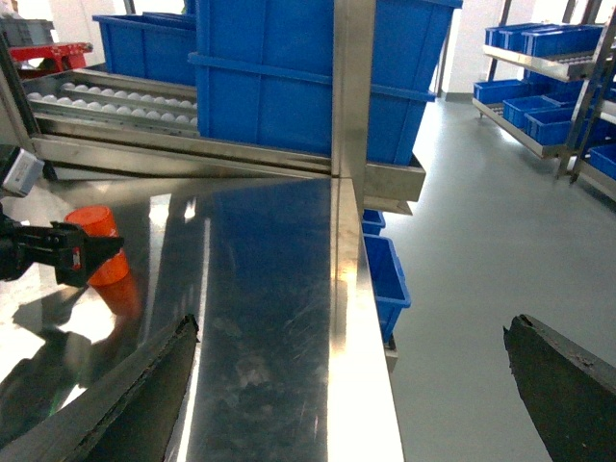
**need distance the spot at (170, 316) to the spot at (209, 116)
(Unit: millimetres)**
515 millimetres

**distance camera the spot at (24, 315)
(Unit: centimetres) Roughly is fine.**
40 centimetres

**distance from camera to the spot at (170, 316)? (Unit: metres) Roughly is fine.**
0.40 metres

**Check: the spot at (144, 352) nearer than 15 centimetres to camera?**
yes

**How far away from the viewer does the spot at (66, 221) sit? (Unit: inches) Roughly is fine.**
16 inches

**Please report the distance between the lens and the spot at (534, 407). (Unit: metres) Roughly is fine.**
0.09 metres

